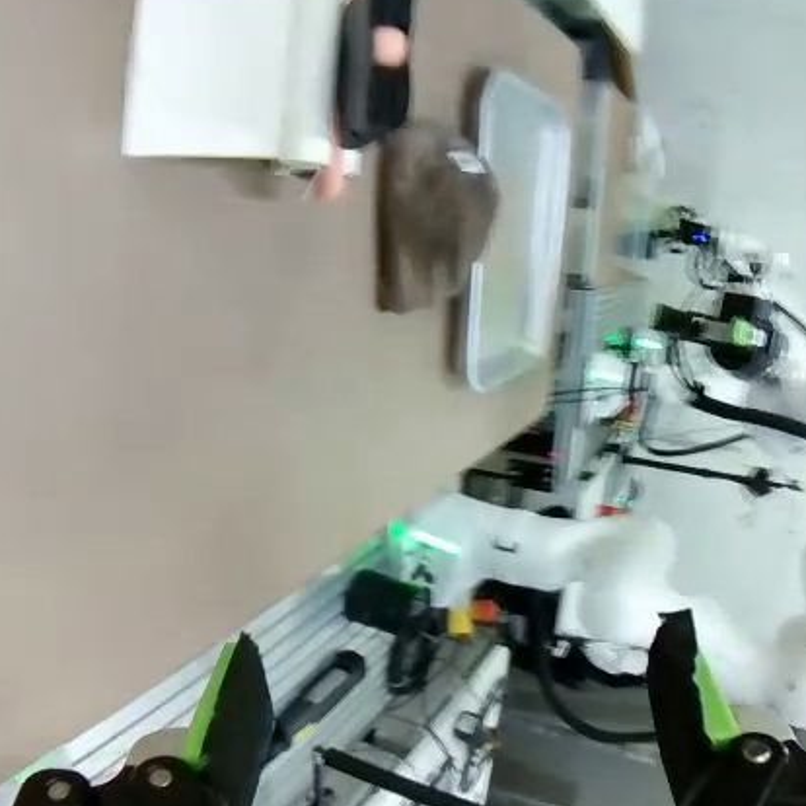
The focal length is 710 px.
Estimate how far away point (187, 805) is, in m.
0.08
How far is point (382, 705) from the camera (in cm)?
109.4
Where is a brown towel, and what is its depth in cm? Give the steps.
Pixel: (440, 189)
Opposite edges: (435, 305), (439, 126)
Size in pixels = √((439 − 435)² + (305 − 126)²) = 179 px
Actual size ≈ 16.7 cm
Depth = focal length × actual size ÷ size in pixels = 710 × 16.7 ÷ 179 = 66.2 cm
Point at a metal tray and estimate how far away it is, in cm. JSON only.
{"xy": [522, 125], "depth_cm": 82.6}
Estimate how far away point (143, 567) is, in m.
0.41
